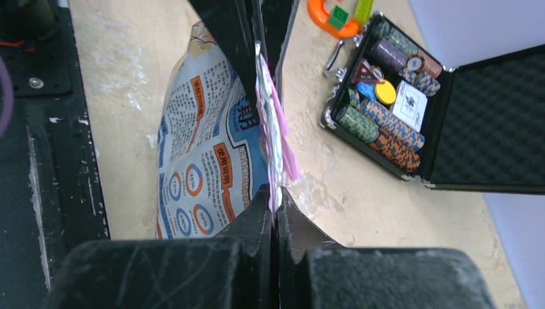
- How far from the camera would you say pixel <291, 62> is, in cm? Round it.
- Somewhere near 50 cm.
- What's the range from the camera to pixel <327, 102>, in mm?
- Somewhere near 493 mm.
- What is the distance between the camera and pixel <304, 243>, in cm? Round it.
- 8 cm, roughly.
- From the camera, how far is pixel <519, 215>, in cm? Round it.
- That's 58 cm.
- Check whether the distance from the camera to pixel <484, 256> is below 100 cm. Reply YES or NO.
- YES
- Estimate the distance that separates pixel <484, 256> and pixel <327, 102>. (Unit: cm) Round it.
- About 46 cm apart.
